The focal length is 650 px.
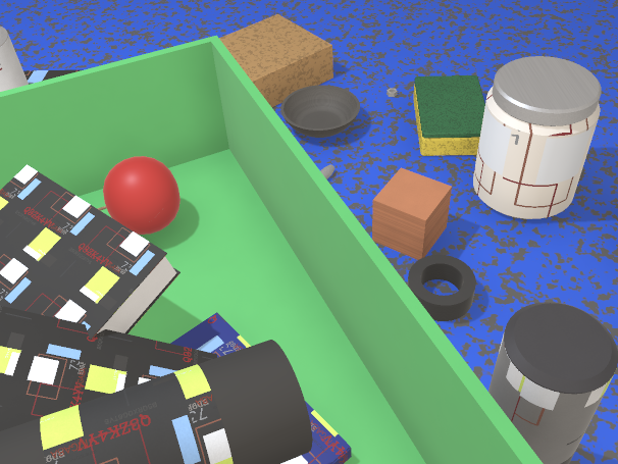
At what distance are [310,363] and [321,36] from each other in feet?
1.562

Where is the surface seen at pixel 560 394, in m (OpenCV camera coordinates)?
(0.116, 0.075, 0.300)

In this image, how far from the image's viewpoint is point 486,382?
0.451m

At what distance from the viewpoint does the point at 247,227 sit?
22.32 inches

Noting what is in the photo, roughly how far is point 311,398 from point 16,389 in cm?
18.5

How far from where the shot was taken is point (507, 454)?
29.7 centimetres

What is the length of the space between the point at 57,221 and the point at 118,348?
0.110 meters

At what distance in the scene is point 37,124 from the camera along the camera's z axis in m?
0.546

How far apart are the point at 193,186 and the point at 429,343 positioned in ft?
1.105

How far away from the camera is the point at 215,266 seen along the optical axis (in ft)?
1.761

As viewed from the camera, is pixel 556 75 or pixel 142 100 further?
pixel 142 100

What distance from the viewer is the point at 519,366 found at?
0.308 metres

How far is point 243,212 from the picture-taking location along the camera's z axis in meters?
0.581

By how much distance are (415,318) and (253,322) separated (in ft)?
0.592

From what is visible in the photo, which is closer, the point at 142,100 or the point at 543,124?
the point at 543,124

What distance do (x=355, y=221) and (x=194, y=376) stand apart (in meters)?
0.141

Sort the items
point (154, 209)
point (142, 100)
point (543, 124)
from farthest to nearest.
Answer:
point (142, 100), point (154, 209), point (543, 124)

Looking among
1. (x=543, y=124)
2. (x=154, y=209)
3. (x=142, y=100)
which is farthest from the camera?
(x=142, y=100)

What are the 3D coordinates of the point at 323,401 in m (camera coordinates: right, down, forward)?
(0.010, 0.115, 0.444)

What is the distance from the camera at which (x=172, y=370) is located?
41.4 centimetres

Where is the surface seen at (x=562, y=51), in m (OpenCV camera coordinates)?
(0.293, -0.208, 0.751)

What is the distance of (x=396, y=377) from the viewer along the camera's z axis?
16.03 inches
